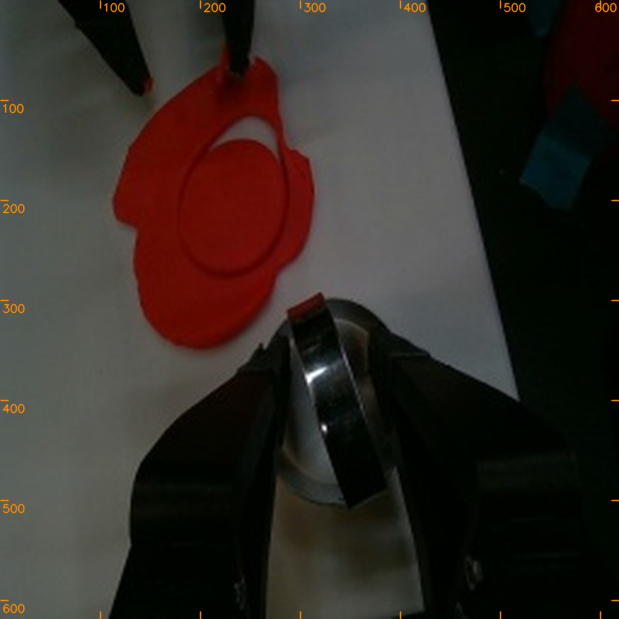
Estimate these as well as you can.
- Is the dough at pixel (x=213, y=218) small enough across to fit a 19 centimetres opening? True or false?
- true
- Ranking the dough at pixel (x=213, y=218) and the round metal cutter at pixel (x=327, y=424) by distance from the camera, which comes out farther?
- The dough.
